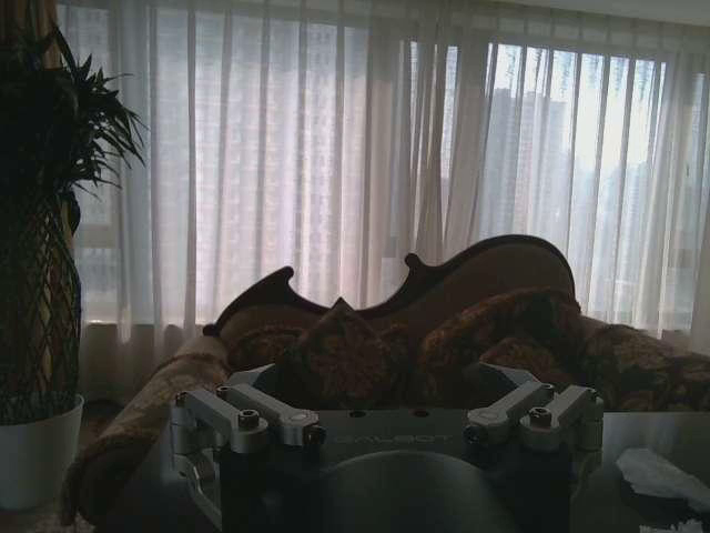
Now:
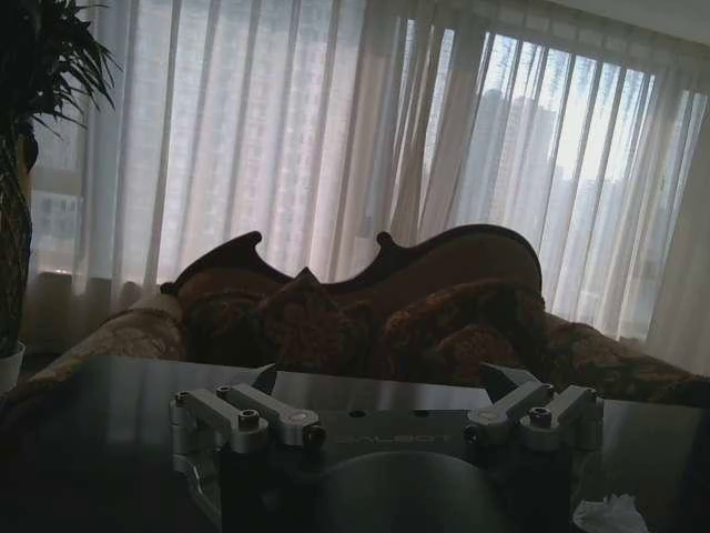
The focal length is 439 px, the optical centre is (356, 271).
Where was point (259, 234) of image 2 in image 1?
[290, 269]
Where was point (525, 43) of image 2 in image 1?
[529, 49]
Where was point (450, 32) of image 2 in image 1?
[454, 49]
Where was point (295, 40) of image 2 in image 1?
[305, 77]
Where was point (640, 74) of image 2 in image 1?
[650, 64]
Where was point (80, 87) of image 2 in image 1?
[112, 150]
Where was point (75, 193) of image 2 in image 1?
[114, 246]
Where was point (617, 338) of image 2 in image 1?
[659, 334]
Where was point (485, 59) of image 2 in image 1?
[491, 70]
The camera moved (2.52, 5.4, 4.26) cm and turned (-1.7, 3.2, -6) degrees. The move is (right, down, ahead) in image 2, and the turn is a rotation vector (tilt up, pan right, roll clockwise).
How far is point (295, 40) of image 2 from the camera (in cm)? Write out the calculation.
Match in image 1: (305, 77)
Lens distortion: small
Corrected for the turn = (305, 77) rotated by (1.7, -3.2, 6) degrees = (301, 54)
Disparity in y = 54 - 40 = 14 px
Pixels from centre = 54 - 271 = -217 px
Depth = (focal length * move down - pixels from centre * move ahead) / disparity = (439 * 5.4 - (-217) * 4.26) / 14 = (2370.6 - (-924.42)) / 14 = 3295.02 / 14 = 235.4 cm
